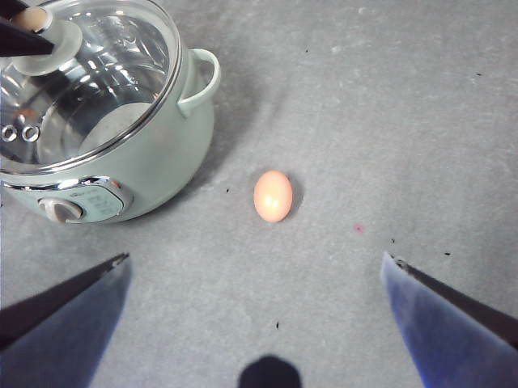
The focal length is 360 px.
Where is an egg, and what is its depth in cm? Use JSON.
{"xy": [272, 191], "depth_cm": 38.7}
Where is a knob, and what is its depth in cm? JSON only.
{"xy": [60, 210], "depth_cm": 35.2}
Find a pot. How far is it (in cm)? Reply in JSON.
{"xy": [107, 117], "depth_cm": 48.0}
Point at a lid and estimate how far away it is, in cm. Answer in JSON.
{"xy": [74, 101], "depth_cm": 45.1}
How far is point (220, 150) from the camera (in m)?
0.47
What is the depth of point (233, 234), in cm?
41.3
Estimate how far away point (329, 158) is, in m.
0.44
